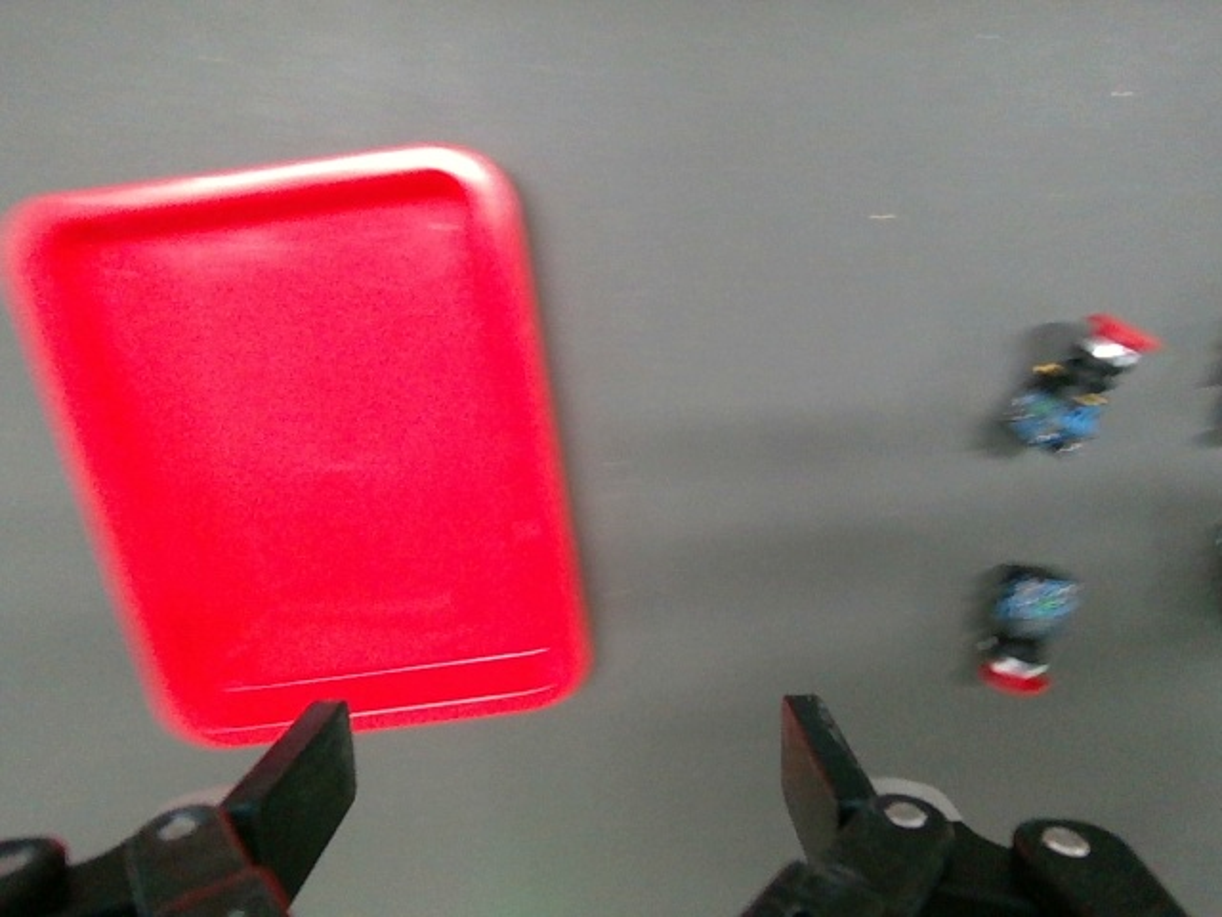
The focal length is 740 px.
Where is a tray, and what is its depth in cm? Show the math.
Location: (545, 478)
Edges: (80, 486), (553, 410)
Size in pixels = sqrt((553 - 80)**2 + (486 - 410)**2) = 479 px
Physical size ~ 27.4 cm
Depth = focal length * physical size / size in pixels = 740 * 27.4 / 479 = 42.3 cm
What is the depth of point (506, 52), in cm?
39.0
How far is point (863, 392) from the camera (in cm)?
44.8
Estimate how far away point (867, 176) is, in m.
0.41
